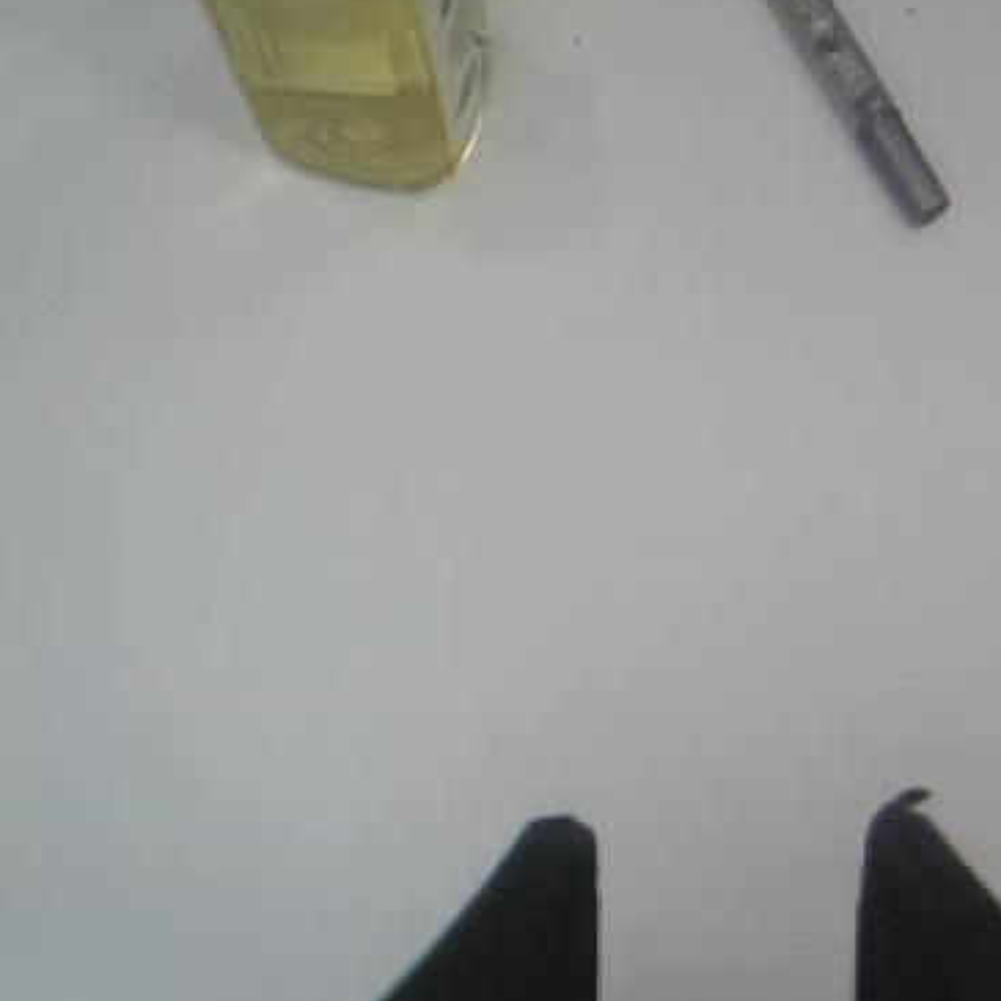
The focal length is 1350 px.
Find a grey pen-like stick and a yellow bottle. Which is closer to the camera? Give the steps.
Grey pen-like stick: at (826, 31), depth ≈ 39.5 cm
Yellow bottle: at (356, 39), depth ≈ 31.9 cm
Depths: 31.9 < 39.5
Answer: yellow bottle
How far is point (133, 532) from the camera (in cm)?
35.7
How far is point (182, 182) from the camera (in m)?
0.38
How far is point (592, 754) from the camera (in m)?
0.35
